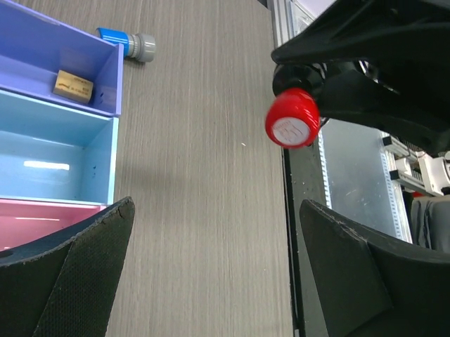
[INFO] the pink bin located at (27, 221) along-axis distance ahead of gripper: 3.5 centimetres
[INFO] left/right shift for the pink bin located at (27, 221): left 16.5 centimetres
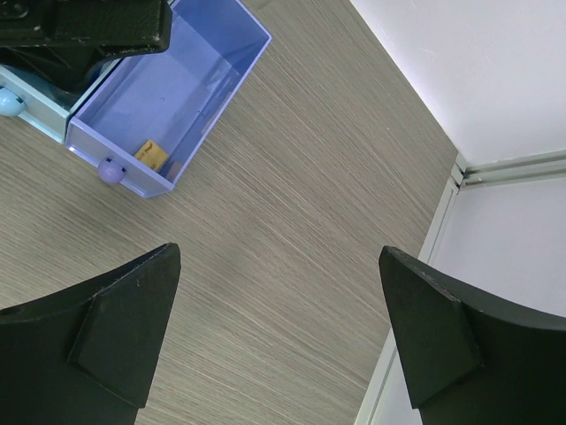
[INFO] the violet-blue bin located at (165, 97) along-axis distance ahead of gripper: 19.9 centimetres
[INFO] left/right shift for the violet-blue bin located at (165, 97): left 10.6 centimetres
